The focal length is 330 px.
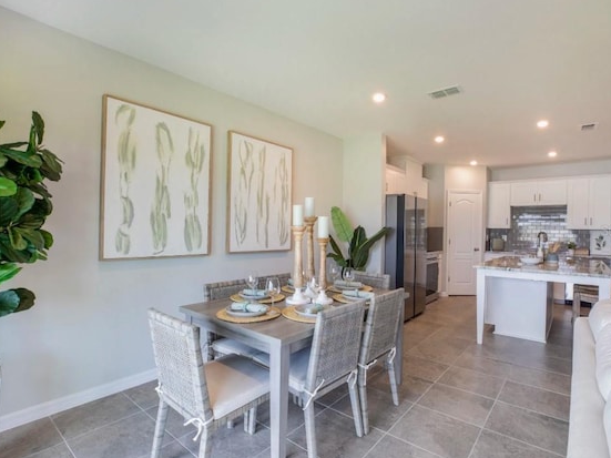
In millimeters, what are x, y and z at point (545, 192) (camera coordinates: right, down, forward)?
(4400, -671, 6137)

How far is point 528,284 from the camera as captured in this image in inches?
158

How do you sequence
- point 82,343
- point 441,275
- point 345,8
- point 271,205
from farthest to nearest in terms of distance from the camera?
1. point 441,275
2. point 271,205
3. point 82,343
4. point 345,8

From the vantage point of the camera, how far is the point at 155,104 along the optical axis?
2.81m

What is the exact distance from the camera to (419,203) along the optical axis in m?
5.08

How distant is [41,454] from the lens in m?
1.92

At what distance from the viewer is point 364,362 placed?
6.99ft

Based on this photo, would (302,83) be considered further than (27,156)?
Yes

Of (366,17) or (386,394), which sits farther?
(386,394)

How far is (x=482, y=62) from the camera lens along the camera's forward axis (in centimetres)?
262

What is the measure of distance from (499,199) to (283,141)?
190 inches

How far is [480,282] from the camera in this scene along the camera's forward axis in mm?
3909

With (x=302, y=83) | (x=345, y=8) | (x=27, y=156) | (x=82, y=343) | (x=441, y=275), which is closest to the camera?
(x=27, y=156)

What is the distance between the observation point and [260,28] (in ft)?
7.41

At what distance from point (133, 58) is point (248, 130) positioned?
3.97 ft

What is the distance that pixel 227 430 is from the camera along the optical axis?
2165mm

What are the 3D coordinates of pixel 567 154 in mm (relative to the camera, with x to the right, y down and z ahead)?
(4272, -1211, 5455)

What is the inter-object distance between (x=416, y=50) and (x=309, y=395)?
8.01 feet

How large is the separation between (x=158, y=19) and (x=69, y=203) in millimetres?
1384

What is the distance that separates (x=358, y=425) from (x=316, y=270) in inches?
91.1

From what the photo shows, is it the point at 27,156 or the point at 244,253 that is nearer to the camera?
the point at 27,156

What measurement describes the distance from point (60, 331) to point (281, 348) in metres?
1.73

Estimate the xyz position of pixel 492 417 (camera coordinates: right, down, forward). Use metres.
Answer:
(1.31, 1.32, 2.33)
